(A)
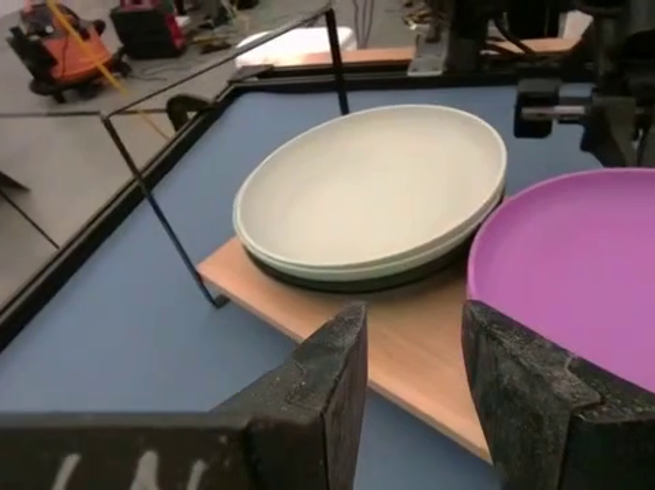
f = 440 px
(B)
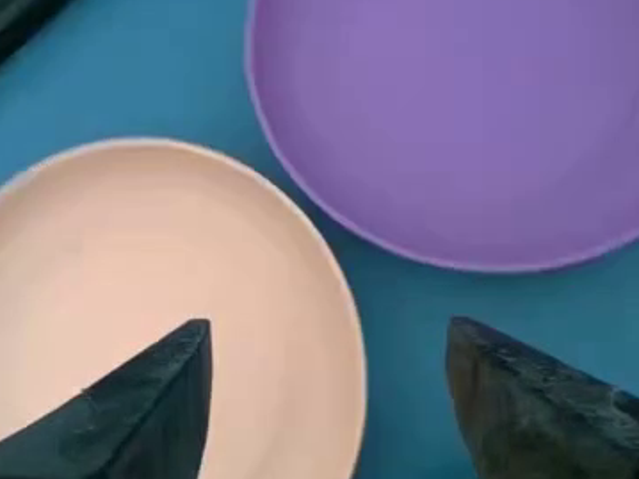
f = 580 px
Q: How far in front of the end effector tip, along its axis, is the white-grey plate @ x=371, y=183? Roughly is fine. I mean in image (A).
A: 26 centimeters ahead.
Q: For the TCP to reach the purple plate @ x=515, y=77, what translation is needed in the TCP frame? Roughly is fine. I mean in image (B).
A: Move the gripper 8 centimeters right, 4 centimeters up and 15 centimeters forward.
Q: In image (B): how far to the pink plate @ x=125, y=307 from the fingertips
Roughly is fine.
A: roughly 17 centimeters
